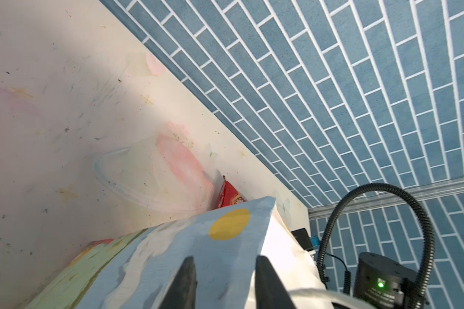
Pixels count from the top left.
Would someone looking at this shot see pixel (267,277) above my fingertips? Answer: no
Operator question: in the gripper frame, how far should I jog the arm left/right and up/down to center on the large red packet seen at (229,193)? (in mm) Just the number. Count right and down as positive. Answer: 10, 252
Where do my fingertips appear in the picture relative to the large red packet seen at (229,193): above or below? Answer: below
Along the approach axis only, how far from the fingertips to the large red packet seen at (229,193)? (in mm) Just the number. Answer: 322
